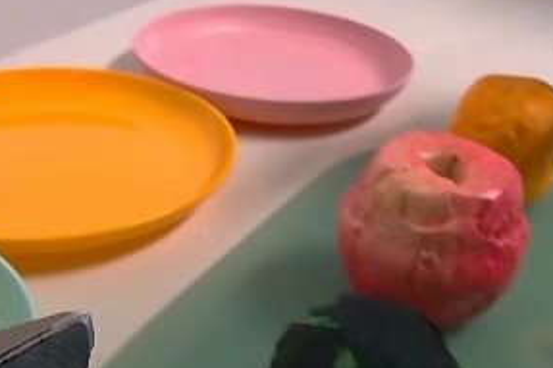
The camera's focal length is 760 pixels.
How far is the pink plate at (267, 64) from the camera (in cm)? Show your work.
Real size ≈ 18.3 cm
Edges: (138, 54), (409, 76)
Size in the image = √((409 − 138)² + (76 − 54)²) = 272 px
Depth = focal length × real size ÷ size in the image = 760 × 18.3 ÷ 272 = 51.1 cm
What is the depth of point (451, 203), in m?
0.274
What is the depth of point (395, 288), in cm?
28.6
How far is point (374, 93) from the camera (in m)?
0.466
